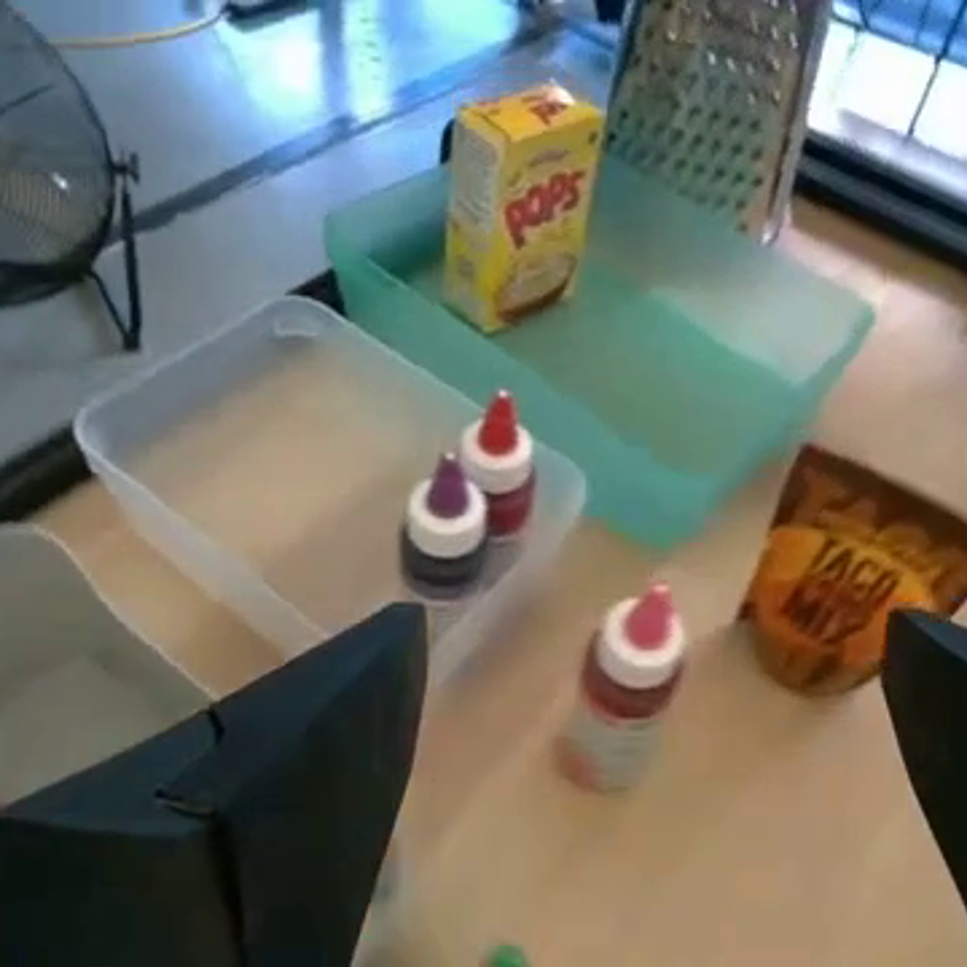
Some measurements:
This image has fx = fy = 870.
[request] Would you say the red-capped bottle located at (632, 670) is less than 10 inches from the gripper's fingertips? (Y/N)
[reply] Y
[request] whats the distance gripper tips -> the green tray located at (667, 374)
[inches]
[reply] I estimate 16.5 inches.
